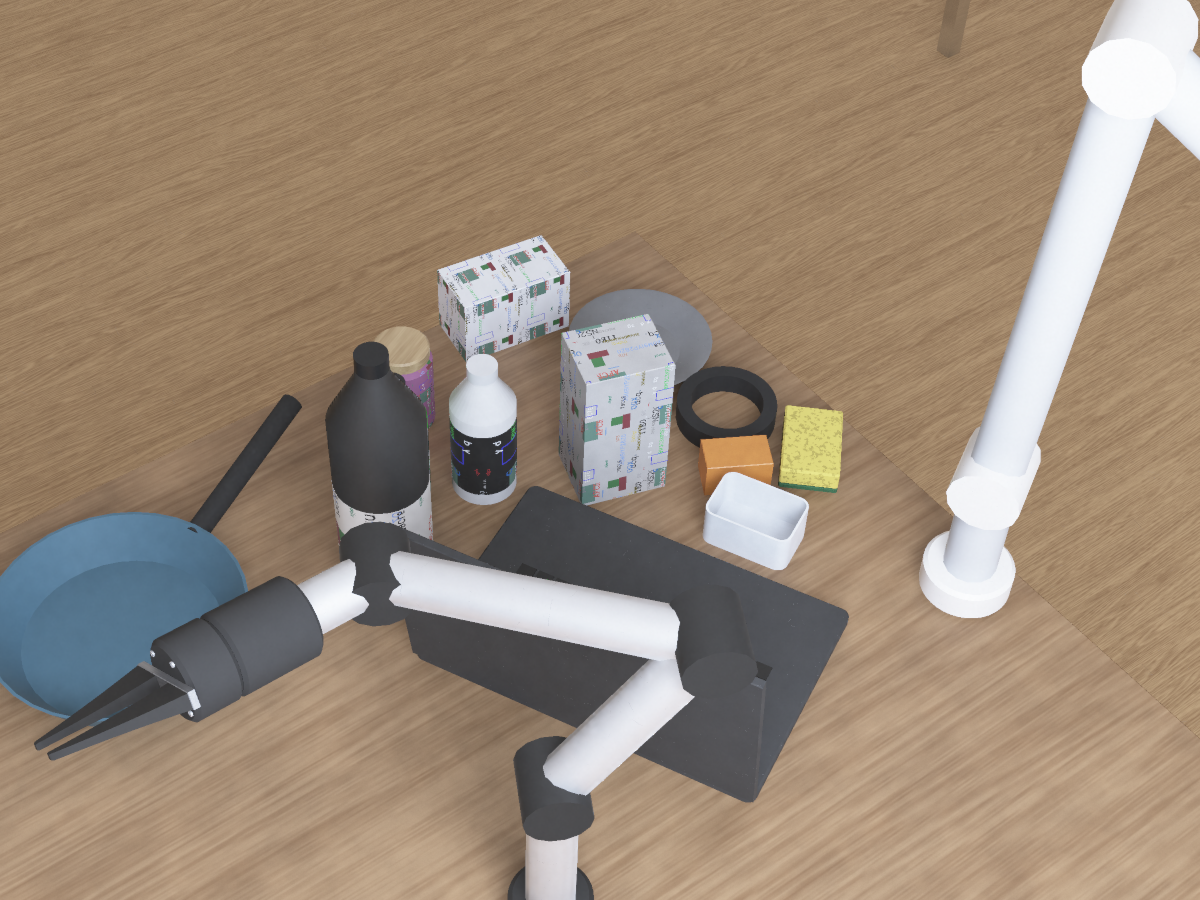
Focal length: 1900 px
* **distance between the box near column 734, row 459 and the sponge near column 811, row 449:** 9 cm.
* **distance between the surface at column 511, row 124 and the bottle near column 379, row 448:** 206 cm.
* **distance between the surface at column 374, row 545 and the surface at column 1170, row 690:** 167 cm.
* **distance between the surface at column 714, row 102 and the surface at column 802, row 73:** 20 cm.
* **distance between the surface at column 803, row 659 and the surface at column 742, row 576:** 11 cm.
* **depth at the sponge near column 811, row 449:** 192 cm.
